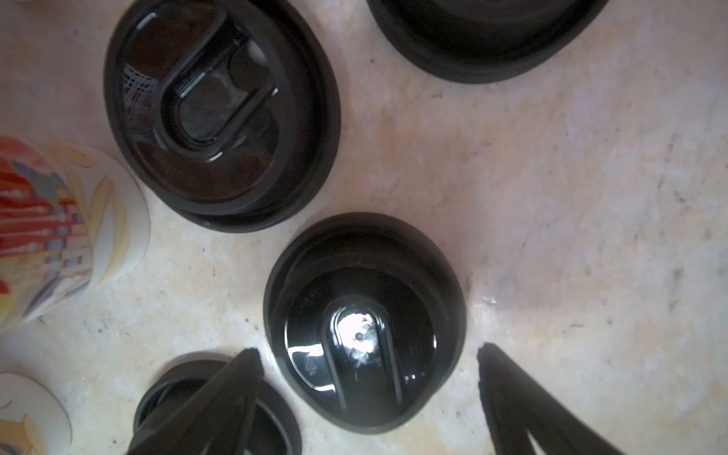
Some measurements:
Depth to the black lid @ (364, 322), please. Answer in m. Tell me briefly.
Estimated at 0.100 meters.

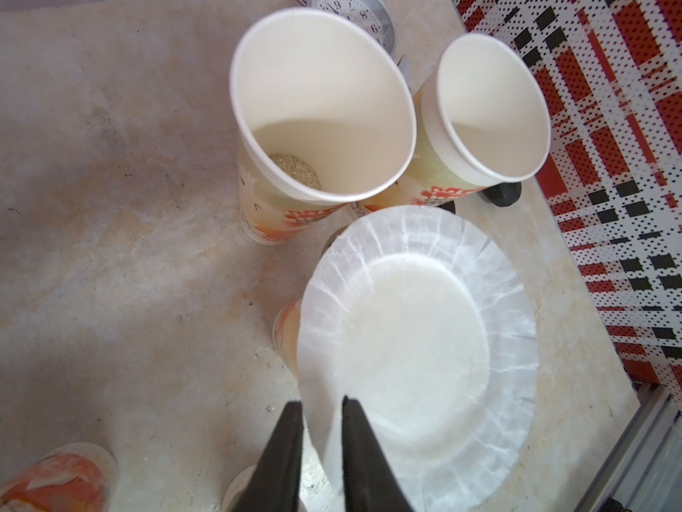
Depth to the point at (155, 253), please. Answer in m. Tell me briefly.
Estimated at 0.237 meters.

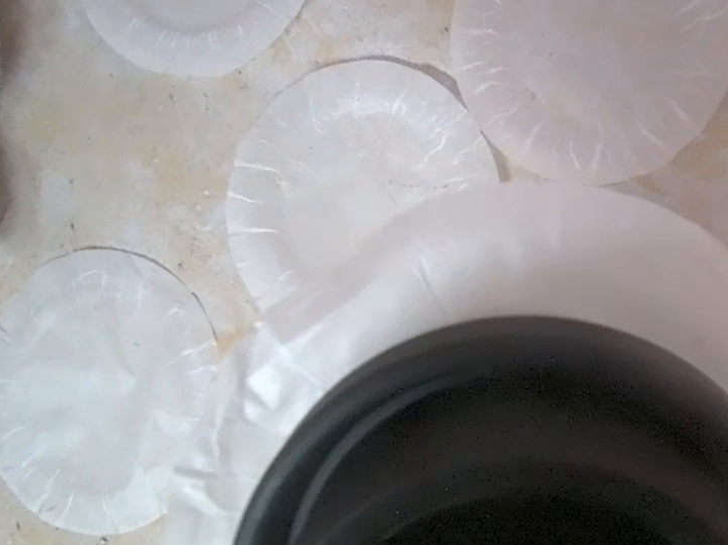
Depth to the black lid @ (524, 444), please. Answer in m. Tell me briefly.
Estimated at 0.084 meters.

